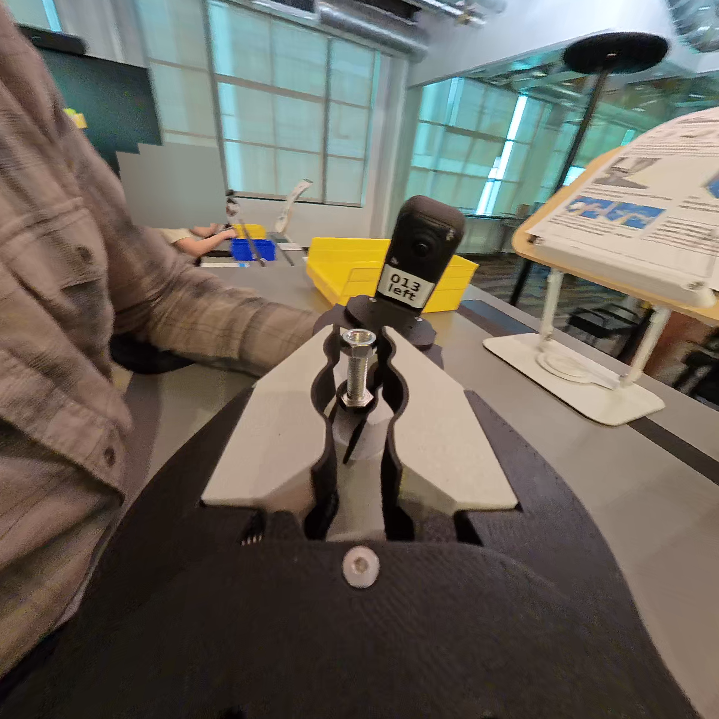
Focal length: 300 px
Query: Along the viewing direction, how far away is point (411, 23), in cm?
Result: 375.1 cm.
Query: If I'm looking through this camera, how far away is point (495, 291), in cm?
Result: 456.1 cm.
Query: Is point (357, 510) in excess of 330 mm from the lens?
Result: No.
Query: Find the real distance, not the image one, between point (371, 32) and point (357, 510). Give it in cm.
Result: 528.6 cm.
